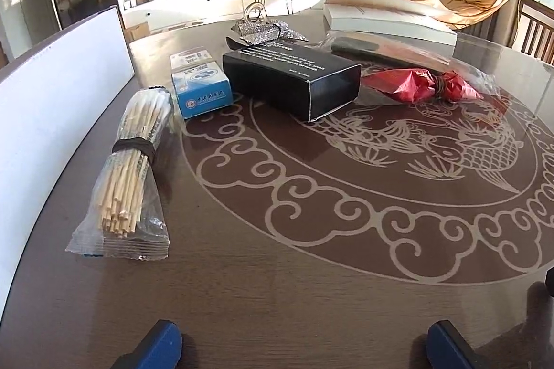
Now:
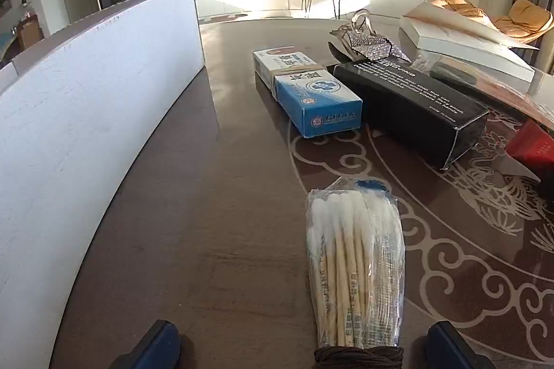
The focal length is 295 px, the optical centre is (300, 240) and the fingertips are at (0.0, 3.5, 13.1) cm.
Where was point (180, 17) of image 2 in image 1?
[107, 37]
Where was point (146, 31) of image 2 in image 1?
[78, 53]
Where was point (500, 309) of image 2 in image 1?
[355, 229]
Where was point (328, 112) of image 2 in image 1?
[199, 94]
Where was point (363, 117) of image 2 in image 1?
[239, 93]
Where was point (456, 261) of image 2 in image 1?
[308, 191]
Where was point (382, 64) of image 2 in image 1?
[266, 46]
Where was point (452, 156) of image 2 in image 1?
[318, 108]
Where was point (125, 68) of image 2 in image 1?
[62, 85]
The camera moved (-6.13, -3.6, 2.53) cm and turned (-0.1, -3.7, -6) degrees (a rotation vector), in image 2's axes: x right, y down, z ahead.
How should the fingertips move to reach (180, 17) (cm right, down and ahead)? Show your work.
Match in image 1: (107, 37)
Lens distortion: too large to triangulate
Depth by eye ≈ 19.3 cm
Right of the camera ≈ -10.8 cm
Down from the camera ≈ -20.2 cm
Offset = (right, down, depth) - fingertips = (-10.8, -20.2, 19.3) - (0.0, 3.5, 13.1) = (-10.8, -23.7, 6.2) cm
Between the fingers? no
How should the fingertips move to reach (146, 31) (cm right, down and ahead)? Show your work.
Match in image 1: (78, 53)
Lens distortion: too large to triangulate
Depth by eye ≈ 15.2 cm
Right of the camera ≈ -11.2 cm
Down from the camera ≈ -15.2 cm
Offset = (right, down, depth) - fingertips = (-11.2, -15.2, 15.2) - (0.0, 3.5, 13.1) = (-11.2, -18.7, 2.1) cm
Between the fingers? no
